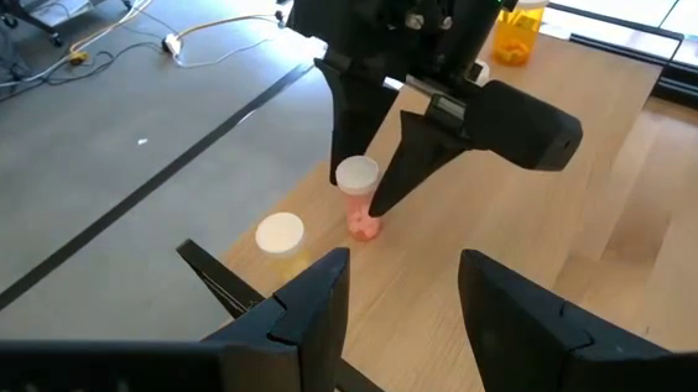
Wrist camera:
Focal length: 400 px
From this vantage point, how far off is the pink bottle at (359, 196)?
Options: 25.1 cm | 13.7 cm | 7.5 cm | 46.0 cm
25.1 cm

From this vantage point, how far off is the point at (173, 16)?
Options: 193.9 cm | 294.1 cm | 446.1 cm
294.1 cm

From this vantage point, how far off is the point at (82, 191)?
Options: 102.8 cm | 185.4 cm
185.4 cm

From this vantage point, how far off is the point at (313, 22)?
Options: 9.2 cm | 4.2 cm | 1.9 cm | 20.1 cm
20.1 cm

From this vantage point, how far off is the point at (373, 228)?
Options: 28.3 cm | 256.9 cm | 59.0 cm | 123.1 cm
28.3 cm

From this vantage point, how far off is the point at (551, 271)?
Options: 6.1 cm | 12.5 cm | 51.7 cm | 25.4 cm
25.4 cm

